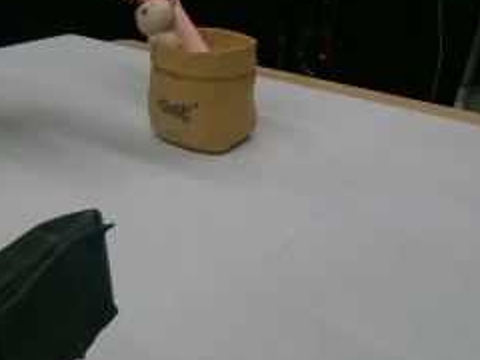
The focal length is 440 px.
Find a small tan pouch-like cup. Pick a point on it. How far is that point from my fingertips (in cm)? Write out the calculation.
Where the fingertips would meet: at (319, 245), depth ≈ 11.2 cm
Small tan pouch-like cup: at (203, 107), depth ≈ 30.8 cm
Forward = object depth - fingertip depth = 30.8 - 11.2 = 19.6 cm
Right of the fingertips ≈ -6.6 cm
Down from the fingertips ≈ -8.4 cm
Distance = √(forward² + right² + down²) = √(19.6² + (-6.6)² + (-8.4)²) = 22.3 cm
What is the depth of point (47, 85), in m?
0.443
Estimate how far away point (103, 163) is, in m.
0.312
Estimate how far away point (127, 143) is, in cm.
34.1
